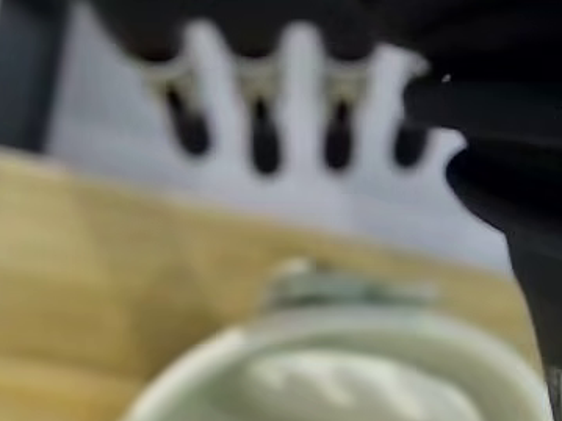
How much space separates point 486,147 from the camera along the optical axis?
76 mm

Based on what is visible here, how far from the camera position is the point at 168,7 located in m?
0.101

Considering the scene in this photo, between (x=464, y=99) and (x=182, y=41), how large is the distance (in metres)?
0.069

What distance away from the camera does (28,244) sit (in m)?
0.323

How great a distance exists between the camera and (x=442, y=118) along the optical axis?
7.1cm

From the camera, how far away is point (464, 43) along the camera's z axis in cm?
6.6

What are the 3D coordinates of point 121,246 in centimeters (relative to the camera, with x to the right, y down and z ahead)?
(-10.1, 2.4, 32.2)

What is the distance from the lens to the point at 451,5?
0.209 feet

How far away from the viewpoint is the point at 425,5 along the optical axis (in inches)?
2.60

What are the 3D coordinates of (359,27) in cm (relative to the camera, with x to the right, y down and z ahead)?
(1.7, -3.8, 10.6)

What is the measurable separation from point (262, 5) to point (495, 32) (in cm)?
4.9

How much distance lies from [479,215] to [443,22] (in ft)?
0.096

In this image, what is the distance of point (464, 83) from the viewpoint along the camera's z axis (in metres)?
0.067

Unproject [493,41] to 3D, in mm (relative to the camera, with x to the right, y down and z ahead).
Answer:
(28, -22, 64)

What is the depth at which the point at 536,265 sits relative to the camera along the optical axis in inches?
3.04
